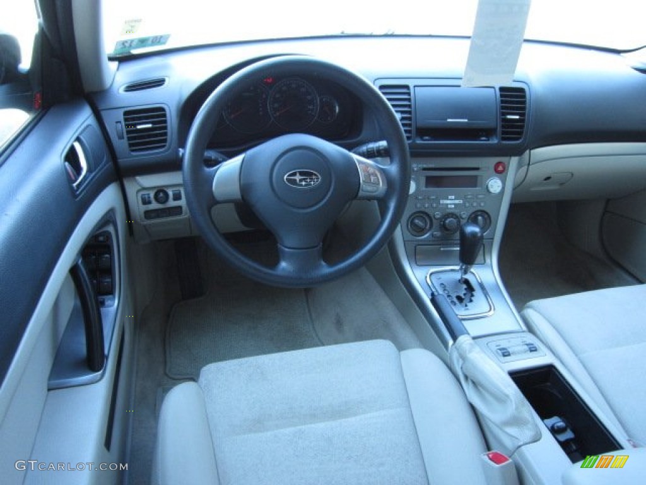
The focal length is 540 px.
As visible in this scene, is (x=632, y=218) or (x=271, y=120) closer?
(x=271, y=120)

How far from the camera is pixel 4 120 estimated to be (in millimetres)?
1213

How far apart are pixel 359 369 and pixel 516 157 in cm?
90

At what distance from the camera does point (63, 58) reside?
55.6 inches

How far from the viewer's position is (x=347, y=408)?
1.19m

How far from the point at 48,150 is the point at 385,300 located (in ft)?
3.89

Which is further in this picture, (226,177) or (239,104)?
(239,104)

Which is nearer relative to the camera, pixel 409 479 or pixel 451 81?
pixel 409 479

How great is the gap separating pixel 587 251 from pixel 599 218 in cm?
17

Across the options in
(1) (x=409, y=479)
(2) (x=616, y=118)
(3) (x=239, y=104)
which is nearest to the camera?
(1) (x=409, y=479)

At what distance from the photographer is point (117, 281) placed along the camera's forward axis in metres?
1.48

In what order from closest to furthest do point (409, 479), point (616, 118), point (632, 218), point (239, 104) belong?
1. point (409, 479)
2. point (239, 104)
3. point (616, 118)
4. point (632, 218)

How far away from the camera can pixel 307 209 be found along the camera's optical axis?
1.22 m

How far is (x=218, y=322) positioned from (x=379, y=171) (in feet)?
3.53

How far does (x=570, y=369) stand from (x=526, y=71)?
95 centimetres

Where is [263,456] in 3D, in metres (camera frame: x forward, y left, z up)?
(1.08, 0.12, -0.43)

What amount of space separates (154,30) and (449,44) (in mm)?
982

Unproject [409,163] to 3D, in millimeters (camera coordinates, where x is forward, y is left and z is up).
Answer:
(1250, -201, 184)

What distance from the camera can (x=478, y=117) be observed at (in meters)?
1.63

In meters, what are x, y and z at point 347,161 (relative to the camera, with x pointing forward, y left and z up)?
(1.24, -0.06, 0.19)

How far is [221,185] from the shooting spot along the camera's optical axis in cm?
121

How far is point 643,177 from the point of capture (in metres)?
2.04

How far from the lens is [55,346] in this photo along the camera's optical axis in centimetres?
123
